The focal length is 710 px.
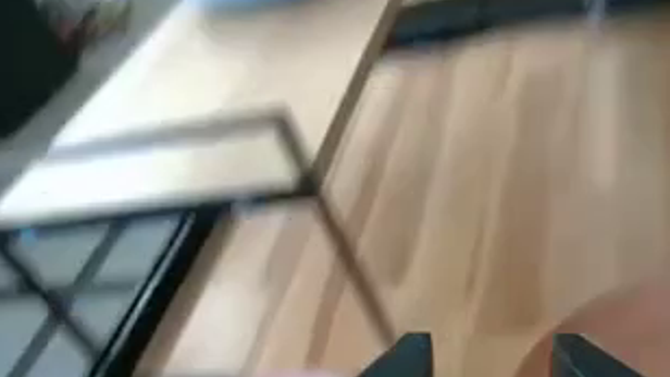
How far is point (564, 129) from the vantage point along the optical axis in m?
0.529

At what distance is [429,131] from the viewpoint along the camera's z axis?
596 millimetres

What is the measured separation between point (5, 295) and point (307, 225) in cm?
213.7

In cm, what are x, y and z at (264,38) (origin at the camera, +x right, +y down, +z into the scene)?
(-4.2, -9.4, 46.3)

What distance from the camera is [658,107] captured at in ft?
1.654

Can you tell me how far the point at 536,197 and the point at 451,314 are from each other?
0.114m

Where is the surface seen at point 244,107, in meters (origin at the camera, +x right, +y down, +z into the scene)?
(-0.046, -0.042, 0.392)

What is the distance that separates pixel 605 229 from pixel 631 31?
0.839 ft

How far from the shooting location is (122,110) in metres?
0.453

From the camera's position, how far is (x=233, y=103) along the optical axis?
40.2 centimetres

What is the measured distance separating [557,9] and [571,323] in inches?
15.68

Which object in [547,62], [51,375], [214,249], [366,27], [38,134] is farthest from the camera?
[38,134]

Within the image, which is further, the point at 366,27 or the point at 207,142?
the point at 366,27

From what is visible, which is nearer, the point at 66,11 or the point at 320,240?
the point at 320,240

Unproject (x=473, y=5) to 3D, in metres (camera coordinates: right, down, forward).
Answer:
(0.142, -0.185, 0.717)

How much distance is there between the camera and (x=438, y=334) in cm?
41.6

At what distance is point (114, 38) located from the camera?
4135 millimetres

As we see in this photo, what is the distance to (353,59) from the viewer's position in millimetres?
393

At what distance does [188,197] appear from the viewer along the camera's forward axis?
342 millimetres

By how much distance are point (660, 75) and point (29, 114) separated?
3.606 m

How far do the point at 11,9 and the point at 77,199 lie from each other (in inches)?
144.35

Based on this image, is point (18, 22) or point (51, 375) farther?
point (18, 22)

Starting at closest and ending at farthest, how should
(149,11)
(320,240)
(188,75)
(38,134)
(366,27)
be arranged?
(366,27) < (188,75) < (320,240) < (38,134) < (149,11)
